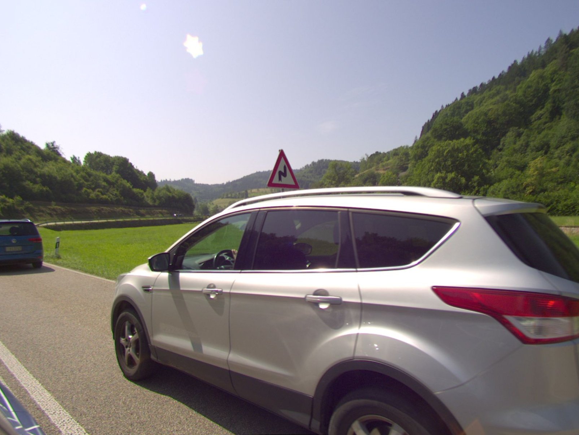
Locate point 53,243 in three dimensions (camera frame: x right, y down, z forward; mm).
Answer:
(-7156, 761, 10973)

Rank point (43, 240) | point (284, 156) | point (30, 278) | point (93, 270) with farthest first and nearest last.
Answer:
point (93, 270), point (43, 240), point (30, 278), point (284, 156)

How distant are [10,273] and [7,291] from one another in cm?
381

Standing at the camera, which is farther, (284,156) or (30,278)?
(30,278)

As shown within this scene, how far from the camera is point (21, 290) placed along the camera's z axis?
26.8 ft

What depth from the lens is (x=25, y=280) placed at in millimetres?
9618

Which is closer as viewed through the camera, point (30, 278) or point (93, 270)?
point (30, 278)

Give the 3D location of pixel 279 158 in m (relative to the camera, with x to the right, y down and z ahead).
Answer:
(-0.17, -1.08, 6.80)

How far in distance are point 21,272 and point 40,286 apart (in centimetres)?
323

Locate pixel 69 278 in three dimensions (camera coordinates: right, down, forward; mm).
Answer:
(-5996, 1619, 9878)

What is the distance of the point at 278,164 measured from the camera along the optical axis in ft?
22.1

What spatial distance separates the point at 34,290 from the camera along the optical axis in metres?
8.17

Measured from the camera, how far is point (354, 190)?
2142 millimetres

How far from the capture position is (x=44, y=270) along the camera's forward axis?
11.2 m

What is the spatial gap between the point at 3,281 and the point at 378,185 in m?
11.2

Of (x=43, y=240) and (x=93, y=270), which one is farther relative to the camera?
(x=93, y=270)

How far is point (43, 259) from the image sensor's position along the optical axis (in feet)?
34.8

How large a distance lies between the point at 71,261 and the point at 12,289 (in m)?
7.24

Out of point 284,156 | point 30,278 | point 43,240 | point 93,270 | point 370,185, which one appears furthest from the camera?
point 93,270

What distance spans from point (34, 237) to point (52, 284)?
2.41 metres

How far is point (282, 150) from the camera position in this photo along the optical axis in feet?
22.6

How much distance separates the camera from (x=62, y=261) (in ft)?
46.8

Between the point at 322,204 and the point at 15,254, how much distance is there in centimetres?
1123
